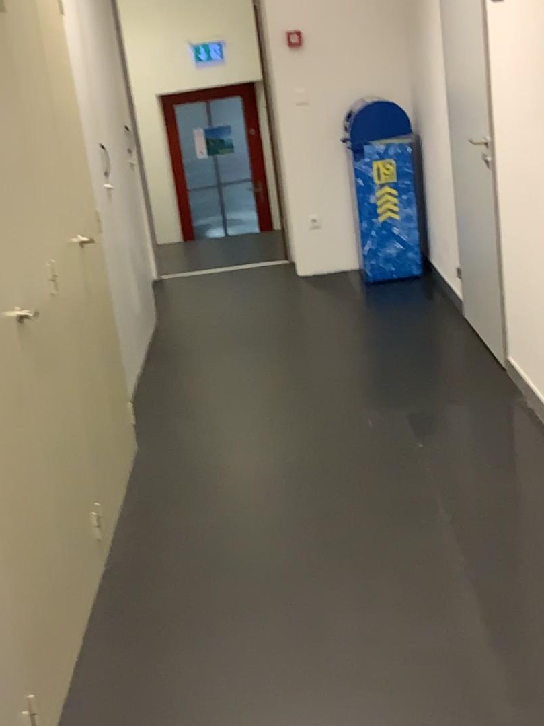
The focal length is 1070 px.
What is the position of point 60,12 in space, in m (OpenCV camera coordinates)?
(-0.86, -1.41, 4.31)

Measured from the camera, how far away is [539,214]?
372cm

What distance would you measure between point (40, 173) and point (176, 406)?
160 centimetres

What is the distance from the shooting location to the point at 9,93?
3006 millimetres

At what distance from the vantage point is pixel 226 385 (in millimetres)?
4896

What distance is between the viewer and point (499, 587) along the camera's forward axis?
9.84 feet

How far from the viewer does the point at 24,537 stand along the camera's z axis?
2.69 m

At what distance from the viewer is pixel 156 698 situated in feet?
8.86

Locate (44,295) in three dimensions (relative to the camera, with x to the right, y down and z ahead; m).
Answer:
(-0.68, -0.20, 3.22)

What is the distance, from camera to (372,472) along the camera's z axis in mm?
3834

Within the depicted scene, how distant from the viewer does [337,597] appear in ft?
10.0

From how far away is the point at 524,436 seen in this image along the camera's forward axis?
3979 millimetres

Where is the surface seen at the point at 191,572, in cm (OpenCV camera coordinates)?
(-25, 64, 329)
